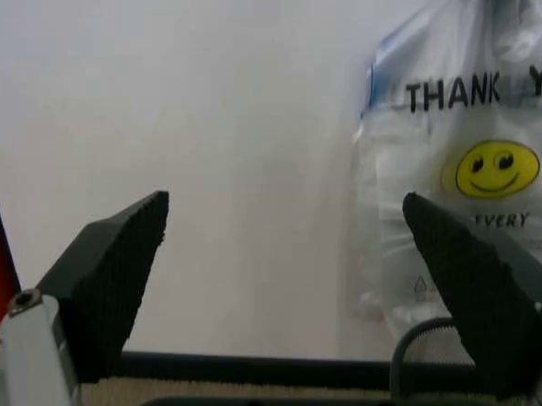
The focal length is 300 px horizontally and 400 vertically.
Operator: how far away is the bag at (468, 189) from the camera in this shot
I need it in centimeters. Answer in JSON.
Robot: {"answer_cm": 42.9}
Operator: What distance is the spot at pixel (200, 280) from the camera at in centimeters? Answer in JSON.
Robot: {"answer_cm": 56.3}
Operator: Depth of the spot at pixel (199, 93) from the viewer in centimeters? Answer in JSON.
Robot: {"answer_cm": 46.8}
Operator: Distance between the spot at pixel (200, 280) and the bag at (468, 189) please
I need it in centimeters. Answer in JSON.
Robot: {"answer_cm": 45.3}
